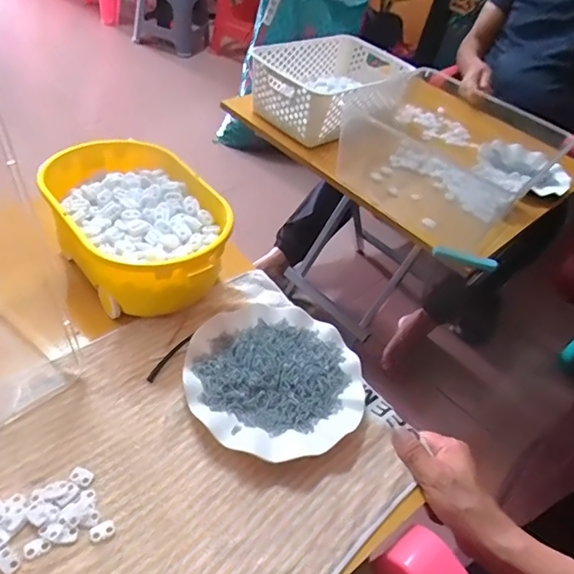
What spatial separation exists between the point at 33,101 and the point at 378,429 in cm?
234.7

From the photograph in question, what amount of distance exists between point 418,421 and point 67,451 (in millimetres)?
1100

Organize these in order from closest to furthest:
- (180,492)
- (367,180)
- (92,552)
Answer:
(92,552)
(180,492)
(367,180)

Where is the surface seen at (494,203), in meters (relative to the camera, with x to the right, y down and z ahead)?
(0.378, -0.152, 0.874)

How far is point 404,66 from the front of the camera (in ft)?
3.304

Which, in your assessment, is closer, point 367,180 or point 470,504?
point 470,504

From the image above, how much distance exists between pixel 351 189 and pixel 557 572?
61.5 cm

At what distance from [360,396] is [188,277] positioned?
21.9cm

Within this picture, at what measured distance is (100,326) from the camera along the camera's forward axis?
0.601m

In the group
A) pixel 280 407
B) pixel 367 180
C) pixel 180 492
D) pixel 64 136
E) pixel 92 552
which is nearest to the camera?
pixel 92 552

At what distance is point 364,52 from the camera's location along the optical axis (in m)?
1.037

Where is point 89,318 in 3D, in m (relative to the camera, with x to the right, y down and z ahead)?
(-0.248, 0.040, 0.601)

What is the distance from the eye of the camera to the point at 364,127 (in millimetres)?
732

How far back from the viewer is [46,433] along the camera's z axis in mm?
435

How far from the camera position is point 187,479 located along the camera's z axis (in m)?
0.430

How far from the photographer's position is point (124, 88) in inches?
86.31

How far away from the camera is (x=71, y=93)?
87.80 inches

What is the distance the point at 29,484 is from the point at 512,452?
4.048 ft

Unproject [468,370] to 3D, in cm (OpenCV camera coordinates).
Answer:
(48.4, 22.2, 127.5)

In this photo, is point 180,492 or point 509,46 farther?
point 509,46

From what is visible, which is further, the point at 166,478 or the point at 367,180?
the point at 367,180

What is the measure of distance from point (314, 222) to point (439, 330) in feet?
1.492

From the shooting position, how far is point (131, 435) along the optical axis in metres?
0.448
